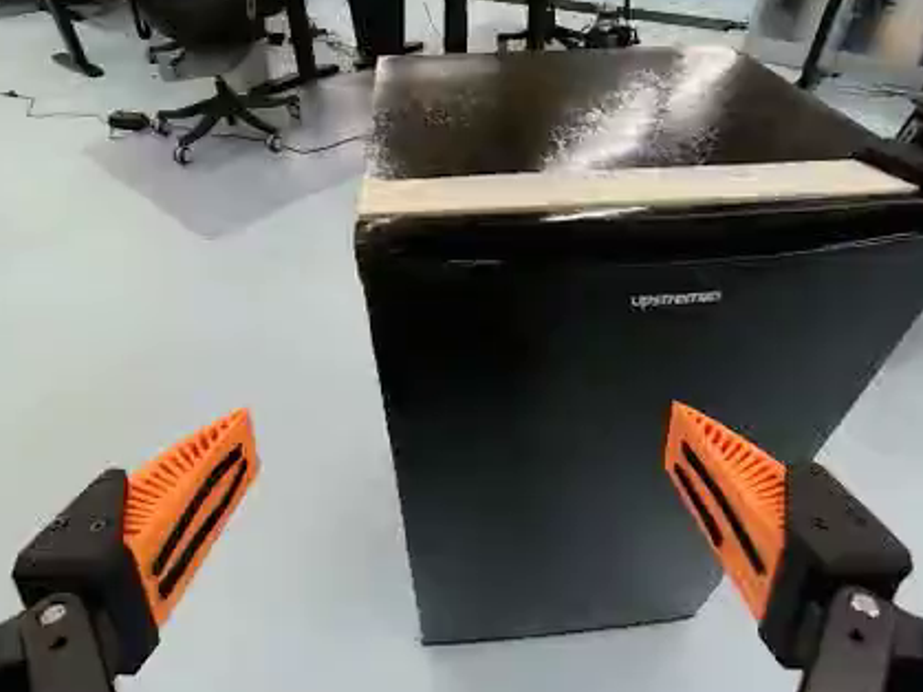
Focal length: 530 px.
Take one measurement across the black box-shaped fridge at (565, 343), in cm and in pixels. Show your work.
Real size ≈ 45.8 cm
Endpoints: (375, 351), (903, 331)
Size in the image = √((903 - 375)² + (351 - 331)²) = 528 px
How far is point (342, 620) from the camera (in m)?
0.899
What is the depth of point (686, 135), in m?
0.474
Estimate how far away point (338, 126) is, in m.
2.611
